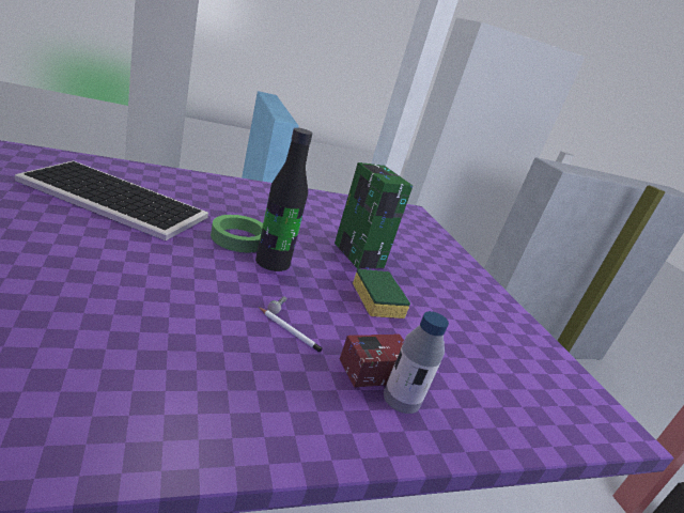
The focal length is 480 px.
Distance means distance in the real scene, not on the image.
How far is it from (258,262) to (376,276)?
0.201 metres

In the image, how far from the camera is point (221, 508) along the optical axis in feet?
1.414

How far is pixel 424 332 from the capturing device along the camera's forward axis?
540 millimetres

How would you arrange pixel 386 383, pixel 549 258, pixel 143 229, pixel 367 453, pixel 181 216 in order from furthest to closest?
pixel 549 258
pixel 181 216
pixel 143 229
pixel 386 383
pixel 367 453

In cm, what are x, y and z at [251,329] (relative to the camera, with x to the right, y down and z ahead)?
(-12.1, 9.8, 63.9)

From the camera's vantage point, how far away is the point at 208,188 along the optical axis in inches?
40.45

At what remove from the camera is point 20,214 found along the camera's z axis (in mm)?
739

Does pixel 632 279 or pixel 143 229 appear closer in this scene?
pixel 143 229

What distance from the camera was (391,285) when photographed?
2.588 feet

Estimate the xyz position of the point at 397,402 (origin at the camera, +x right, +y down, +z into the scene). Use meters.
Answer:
(0.066, 0.176, 0.572)

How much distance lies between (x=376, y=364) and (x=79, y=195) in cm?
58.9

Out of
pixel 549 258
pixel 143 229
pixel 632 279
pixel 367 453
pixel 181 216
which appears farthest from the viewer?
pixel 632 279

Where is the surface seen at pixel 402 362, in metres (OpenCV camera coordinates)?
(0.071, 0.125, 0.557)

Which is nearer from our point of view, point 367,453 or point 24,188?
point 367,453

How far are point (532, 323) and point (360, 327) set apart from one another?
14.21 inches

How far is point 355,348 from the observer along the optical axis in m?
0.593

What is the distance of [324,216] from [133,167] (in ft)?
1.390

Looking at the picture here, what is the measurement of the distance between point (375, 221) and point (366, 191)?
2.30 inches

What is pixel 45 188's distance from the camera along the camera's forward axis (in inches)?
31.99

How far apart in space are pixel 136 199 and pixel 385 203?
0.445 meters

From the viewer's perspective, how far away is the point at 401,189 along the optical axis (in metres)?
0.828

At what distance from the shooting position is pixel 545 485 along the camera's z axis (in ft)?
5.640
